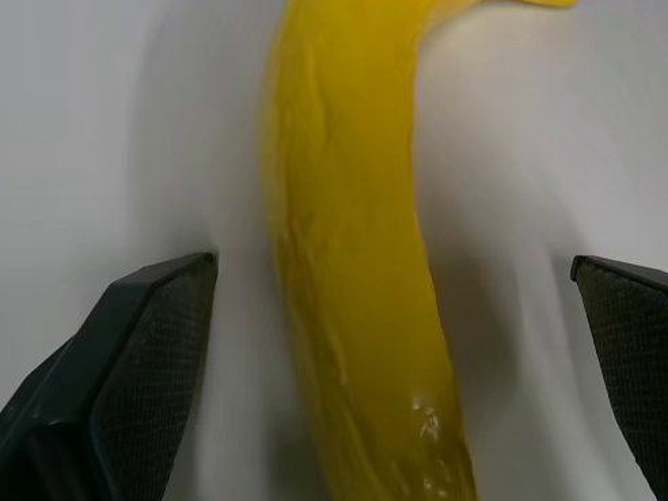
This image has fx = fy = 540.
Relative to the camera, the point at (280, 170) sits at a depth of 8 cm.
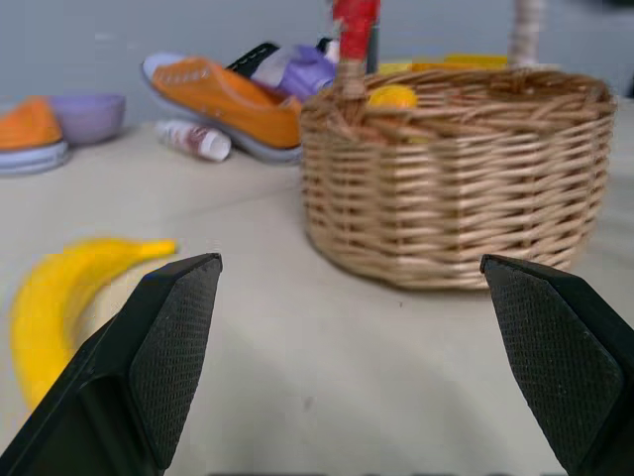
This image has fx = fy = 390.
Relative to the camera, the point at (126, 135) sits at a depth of 58 cm.
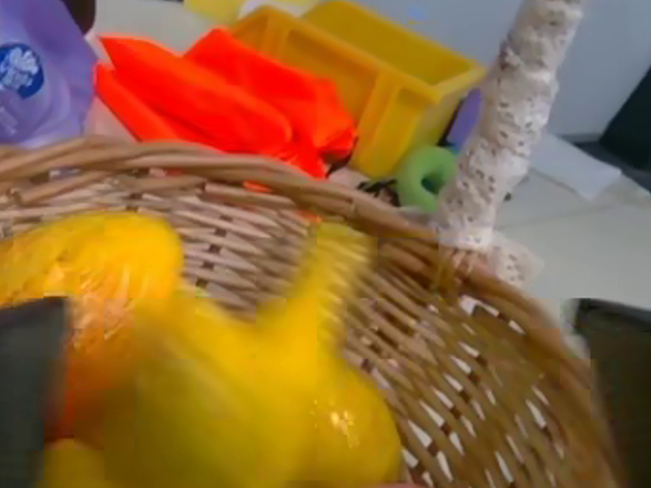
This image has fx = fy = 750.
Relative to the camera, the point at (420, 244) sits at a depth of 24 cm.
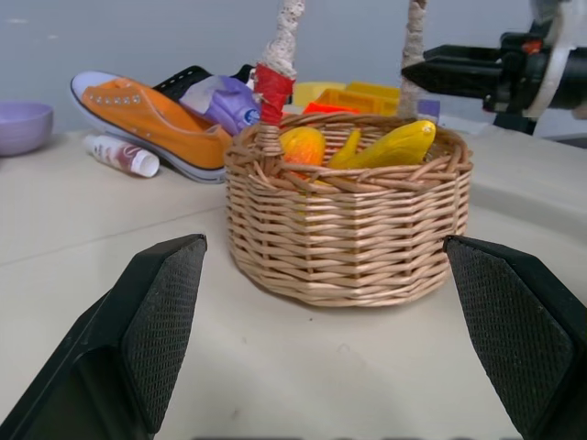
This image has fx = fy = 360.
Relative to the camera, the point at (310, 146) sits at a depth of 32 cm.
